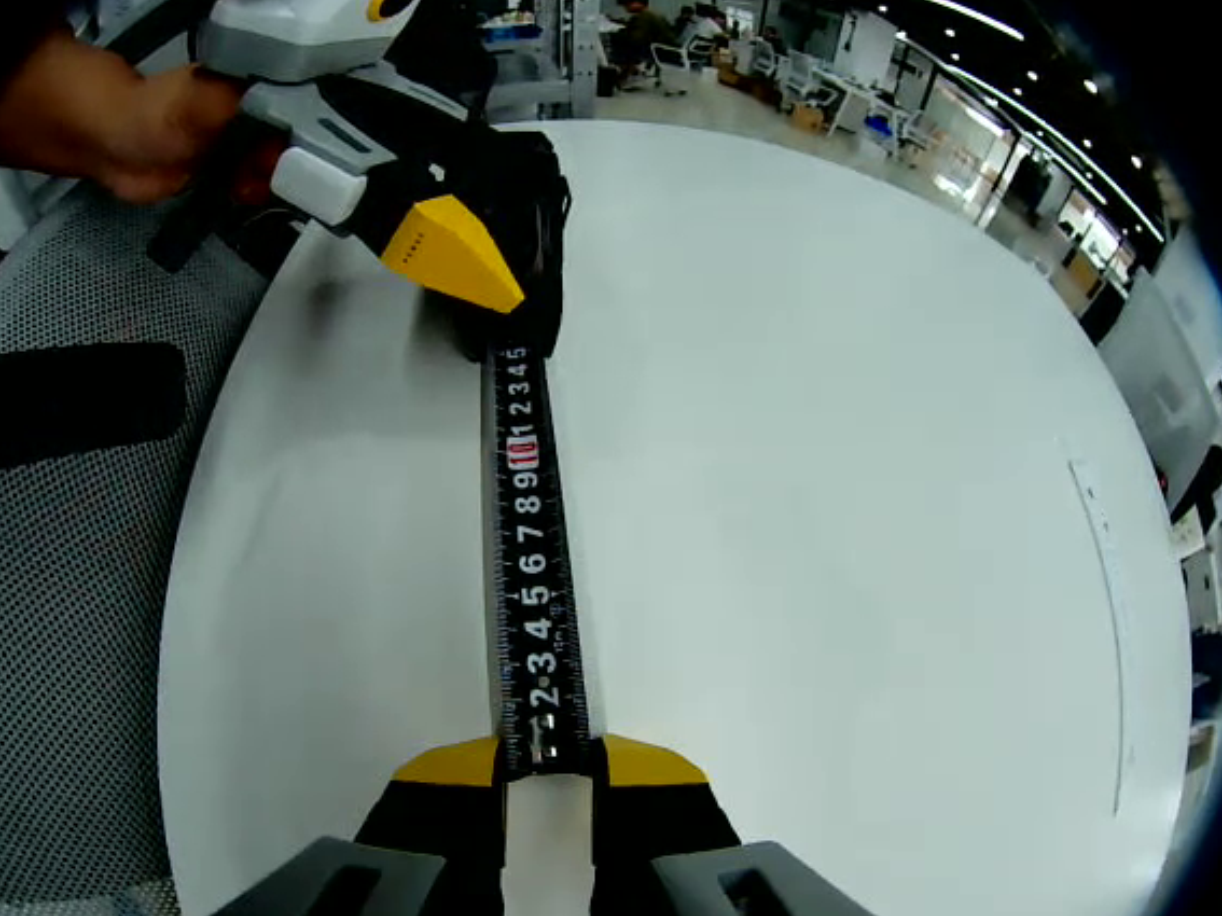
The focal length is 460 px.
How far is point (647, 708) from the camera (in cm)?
13.1
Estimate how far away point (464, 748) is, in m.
0.092
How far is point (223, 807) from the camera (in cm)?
11.0
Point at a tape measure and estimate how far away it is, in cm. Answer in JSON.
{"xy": [542, 718], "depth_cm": 10.8}
